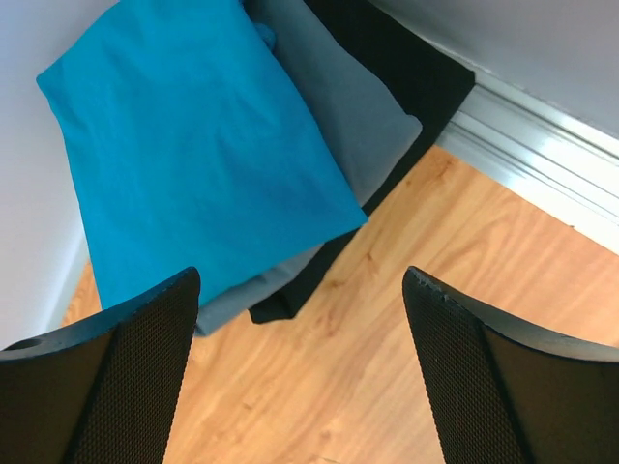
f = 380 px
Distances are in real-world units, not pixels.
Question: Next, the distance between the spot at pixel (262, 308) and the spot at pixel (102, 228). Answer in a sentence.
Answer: The distance separating the spot at pixel (262, 308) and the spot at pixel (102, 228) is roughly 13.4 centimetres.

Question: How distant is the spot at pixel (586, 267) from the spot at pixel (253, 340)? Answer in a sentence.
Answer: The distance from the spot at pixel (253, 340) to the spot at pixel (586, 267) is 27.7 centimetres.

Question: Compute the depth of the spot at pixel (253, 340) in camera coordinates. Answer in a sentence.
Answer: In this image, the depth of the spot at pixel (253, 340) is roughly 36.2 centimetres.

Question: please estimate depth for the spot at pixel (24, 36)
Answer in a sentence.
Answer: From the lens, the spot at pixel (24, 36) is about 29.6 centimetres away.

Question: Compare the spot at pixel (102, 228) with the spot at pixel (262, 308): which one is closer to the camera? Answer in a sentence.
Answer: Between the spot at pixel (102, 228) and the spot at pixel (262, 308), the one more in the foreground is the spot at pixel (102, 228).

